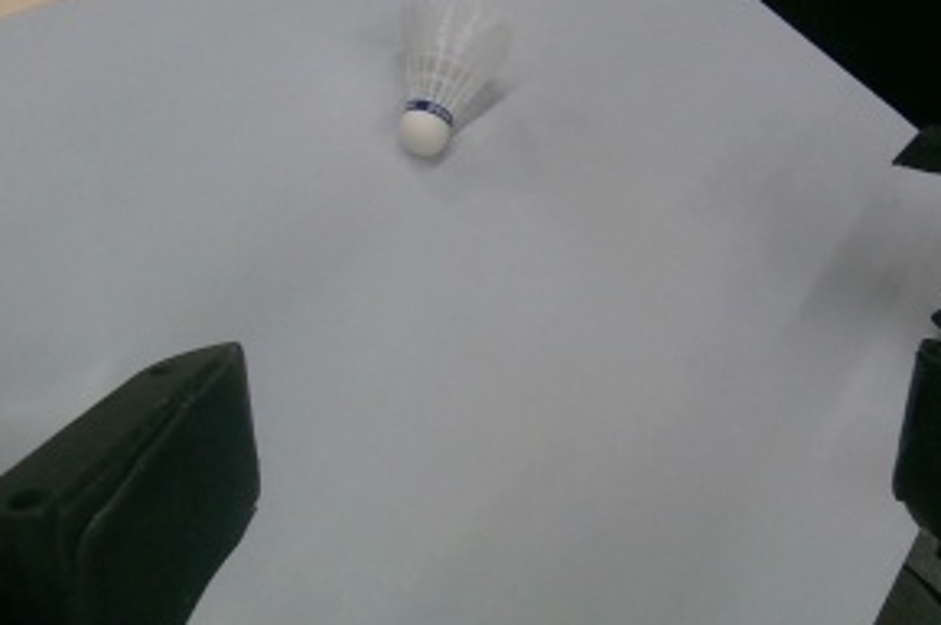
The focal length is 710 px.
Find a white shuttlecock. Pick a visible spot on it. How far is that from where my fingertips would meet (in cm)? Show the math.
Where the fingertips would meet: at (565, 376), depth ~ 11.4 cm
White shuttlecock: at (454, 27), depth ~ 36.0 cm
Forward = object depth - fingertip depth = 36.0 - 11.4 = 24.6 cm
Right of the fingertips ~ -3.6 cm
Down from the fingertips ~ -16.2 cm
Distance = sqrt(forward**2 + right**2 + down**2) = sqrt(24.6**2 + (-3.6)**2 + (-16.2)**2) = 29.7 cm
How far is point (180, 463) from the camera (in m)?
0.074
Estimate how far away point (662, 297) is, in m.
0.380
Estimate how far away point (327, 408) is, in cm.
30.2
